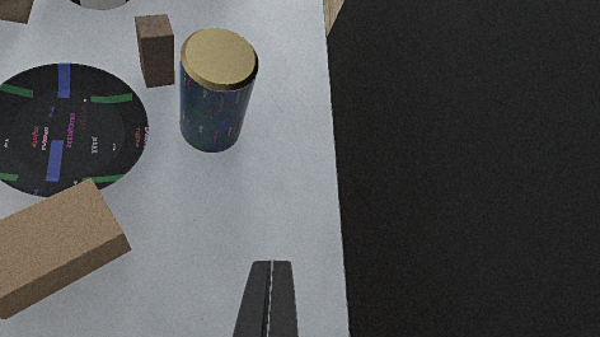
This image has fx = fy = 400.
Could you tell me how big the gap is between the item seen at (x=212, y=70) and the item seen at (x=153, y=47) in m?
0.033
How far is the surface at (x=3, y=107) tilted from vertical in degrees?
63
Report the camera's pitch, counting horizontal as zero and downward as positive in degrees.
60
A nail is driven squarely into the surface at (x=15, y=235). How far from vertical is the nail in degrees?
0
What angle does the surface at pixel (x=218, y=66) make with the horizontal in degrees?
0
